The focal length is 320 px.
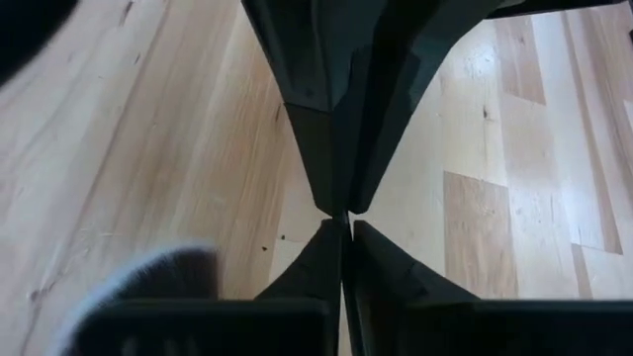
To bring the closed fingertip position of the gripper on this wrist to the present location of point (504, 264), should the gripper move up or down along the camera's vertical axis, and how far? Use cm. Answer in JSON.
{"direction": "down", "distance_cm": 2.7}

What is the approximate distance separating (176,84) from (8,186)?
7.7 cm

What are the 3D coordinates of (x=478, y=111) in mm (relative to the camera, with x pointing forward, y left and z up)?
(208, -104, 46)

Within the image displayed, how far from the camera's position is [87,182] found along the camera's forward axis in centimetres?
12.9

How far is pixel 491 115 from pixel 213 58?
6.93 inches

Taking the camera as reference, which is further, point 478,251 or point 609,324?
point 478,251

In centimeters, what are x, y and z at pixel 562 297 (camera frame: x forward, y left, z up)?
(17.9, -13.7, -6.5)

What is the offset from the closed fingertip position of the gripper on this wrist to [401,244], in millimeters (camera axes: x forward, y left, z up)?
(51, -31, -13)

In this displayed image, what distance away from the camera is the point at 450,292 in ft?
0.20

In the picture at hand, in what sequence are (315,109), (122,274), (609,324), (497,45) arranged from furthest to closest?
(497,45)
(122,274)
(315,109)
(609,324)

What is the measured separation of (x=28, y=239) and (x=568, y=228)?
0.28m

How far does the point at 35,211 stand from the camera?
0.12 metres

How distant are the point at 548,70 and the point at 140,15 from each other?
0.28 metres

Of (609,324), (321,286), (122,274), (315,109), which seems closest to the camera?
(609,324)

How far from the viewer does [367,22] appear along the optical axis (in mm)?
79

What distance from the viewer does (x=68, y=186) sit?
0.13 meters

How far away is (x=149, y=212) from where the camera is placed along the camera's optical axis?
13.2 cm

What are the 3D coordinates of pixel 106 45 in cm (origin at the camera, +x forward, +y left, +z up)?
(15.0, 10.1, 6.4)

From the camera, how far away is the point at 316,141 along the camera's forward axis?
0.09m

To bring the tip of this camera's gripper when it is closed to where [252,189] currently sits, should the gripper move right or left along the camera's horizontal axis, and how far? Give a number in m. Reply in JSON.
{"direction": "left", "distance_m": 0.040}

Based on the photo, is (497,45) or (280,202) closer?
(280,202)

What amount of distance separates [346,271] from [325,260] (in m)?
0.02

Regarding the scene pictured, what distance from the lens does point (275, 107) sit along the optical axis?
16.5cm

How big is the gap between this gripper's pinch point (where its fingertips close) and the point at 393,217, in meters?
0.06

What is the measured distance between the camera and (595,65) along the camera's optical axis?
0.884 ft
